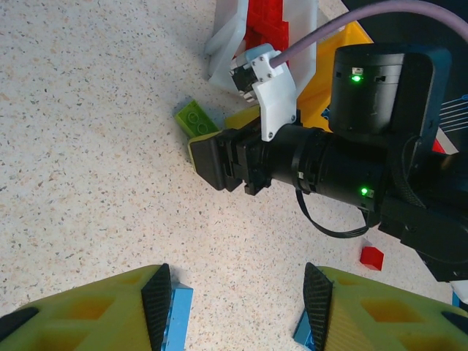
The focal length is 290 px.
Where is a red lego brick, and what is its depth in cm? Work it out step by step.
Position in the image: (371, 259)
Edges: (360, 255), (382, 260)
Apparent span = √((382 − 360)² + (260 − 255)²) = 23 px
True span ≈ 3.8 cm
Distance = focal length × true span ÷ apparent span = 290 × 3.8 ÷ 23 = 47.9 cm
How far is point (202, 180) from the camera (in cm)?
33.7
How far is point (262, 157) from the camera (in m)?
0.264
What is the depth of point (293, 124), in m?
0.269
